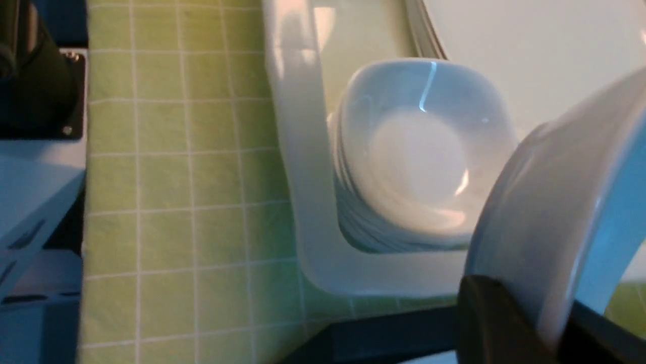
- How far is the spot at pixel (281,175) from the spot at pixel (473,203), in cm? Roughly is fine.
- 15 cm
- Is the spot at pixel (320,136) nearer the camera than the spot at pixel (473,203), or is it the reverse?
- The spot at pixel (320,136)
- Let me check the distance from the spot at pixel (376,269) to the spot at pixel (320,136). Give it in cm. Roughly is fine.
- 8 cm
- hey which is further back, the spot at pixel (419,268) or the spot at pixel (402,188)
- The spot at pixel (402,188)
